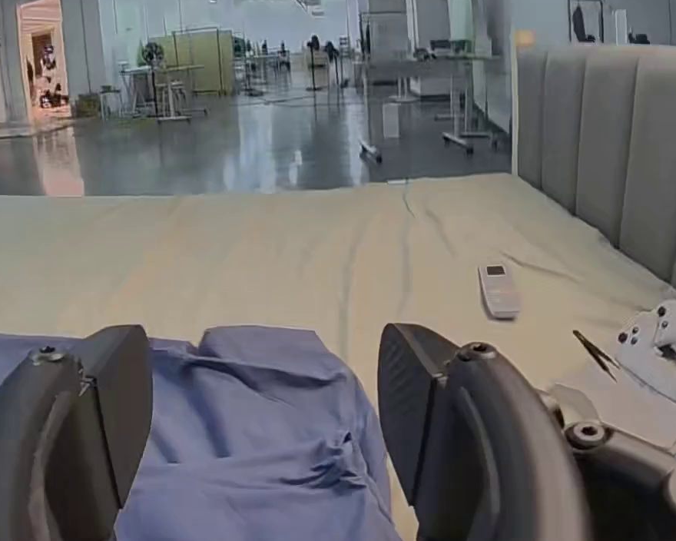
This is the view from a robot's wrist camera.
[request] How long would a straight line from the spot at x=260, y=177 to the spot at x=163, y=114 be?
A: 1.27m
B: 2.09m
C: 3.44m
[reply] C
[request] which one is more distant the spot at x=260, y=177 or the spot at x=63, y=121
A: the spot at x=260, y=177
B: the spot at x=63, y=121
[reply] B
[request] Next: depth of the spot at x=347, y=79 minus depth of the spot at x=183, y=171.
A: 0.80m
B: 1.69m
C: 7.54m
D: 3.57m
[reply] D
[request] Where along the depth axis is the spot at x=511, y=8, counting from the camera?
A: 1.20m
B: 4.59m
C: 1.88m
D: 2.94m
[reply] D
